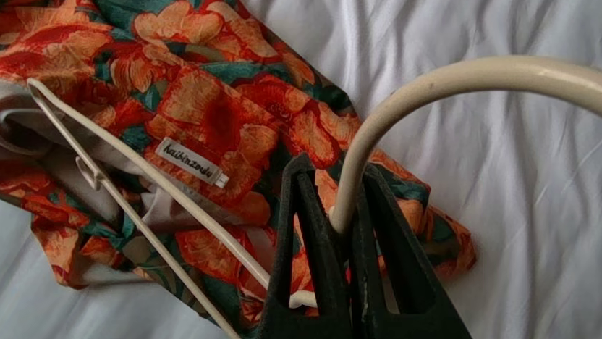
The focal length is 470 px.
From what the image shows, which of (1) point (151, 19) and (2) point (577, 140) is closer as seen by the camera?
(1) point (151, 19)

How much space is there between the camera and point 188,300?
1.273 ft

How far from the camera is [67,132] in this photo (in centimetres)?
34.3

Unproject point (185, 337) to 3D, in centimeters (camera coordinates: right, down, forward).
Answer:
(-10.2, 14.8, 40.4)

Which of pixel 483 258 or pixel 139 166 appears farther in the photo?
pixel 483 258

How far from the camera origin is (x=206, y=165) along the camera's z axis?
372 mm

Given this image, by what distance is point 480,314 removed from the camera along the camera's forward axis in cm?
43.4

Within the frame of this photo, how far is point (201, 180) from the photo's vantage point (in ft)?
1.215

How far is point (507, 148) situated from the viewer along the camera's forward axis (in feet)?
1.484

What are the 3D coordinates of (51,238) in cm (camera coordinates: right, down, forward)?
(-21.0, 5.8, 38.8)

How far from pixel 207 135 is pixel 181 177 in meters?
0.039

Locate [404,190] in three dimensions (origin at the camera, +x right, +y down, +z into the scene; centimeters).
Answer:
(8.1, 1.7, 37.0)

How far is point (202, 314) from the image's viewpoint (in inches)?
15.61

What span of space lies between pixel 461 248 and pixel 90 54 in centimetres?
33.4

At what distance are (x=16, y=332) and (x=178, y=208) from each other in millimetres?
177

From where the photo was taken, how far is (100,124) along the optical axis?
1.151 ft

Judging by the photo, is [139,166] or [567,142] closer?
[139,166]

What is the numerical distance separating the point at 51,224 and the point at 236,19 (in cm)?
23.0

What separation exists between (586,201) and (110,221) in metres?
0.446

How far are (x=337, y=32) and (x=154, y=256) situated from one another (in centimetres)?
25.8

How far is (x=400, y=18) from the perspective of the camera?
447 mm
